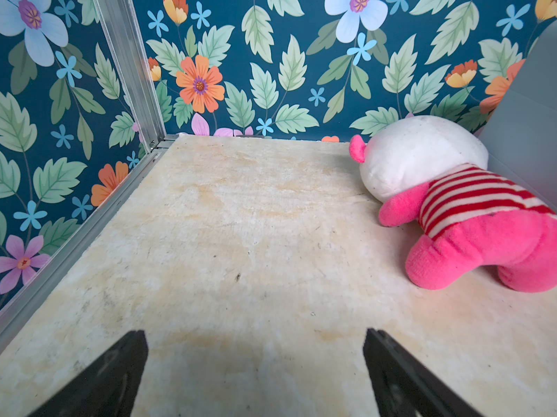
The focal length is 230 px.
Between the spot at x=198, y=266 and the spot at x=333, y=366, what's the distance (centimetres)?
Looks like 13.7 centimeters.
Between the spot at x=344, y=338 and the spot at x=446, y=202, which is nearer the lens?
The spot at x=344, y=338.
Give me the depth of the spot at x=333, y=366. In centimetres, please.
The camera is 16.5 centimeters from the spot at x=333, y=366.
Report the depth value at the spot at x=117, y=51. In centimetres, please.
That's 33.8 centimeters.
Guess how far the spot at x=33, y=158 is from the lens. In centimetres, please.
Somewhere near 24.4 centimeters.
